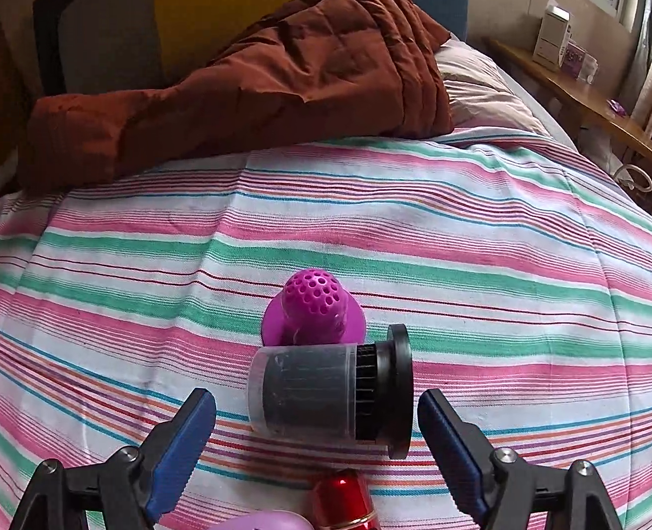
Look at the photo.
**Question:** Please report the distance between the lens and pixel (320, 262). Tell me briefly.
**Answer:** Around 0.189 meters.

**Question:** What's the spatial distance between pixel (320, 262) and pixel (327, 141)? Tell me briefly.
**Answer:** ~0.135 meters

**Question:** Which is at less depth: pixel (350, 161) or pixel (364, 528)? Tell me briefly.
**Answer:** I'd say pixel (364, 528).

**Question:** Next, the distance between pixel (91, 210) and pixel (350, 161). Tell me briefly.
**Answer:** Looks like 0.239 meters.

